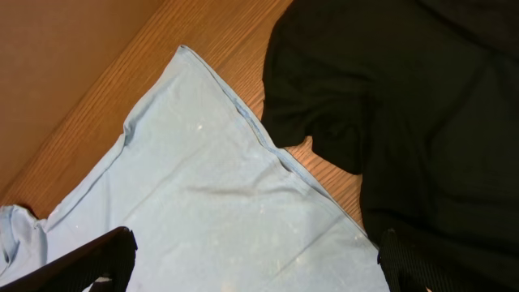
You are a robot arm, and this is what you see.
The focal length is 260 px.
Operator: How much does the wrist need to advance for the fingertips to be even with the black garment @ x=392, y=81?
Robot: 28.4 cm more.
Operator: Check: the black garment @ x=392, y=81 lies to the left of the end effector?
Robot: No.
